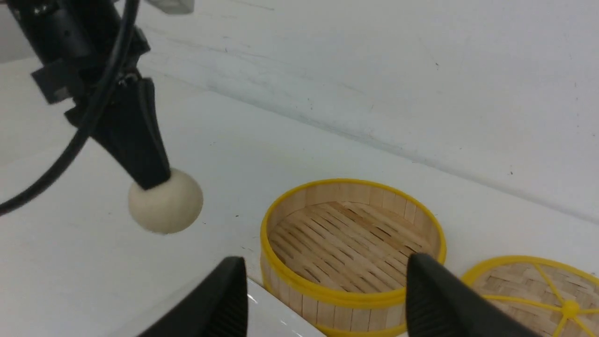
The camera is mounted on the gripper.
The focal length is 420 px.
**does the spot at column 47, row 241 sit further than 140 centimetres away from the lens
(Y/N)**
N

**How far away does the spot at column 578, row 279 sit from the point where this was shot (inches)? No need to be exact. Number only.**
21

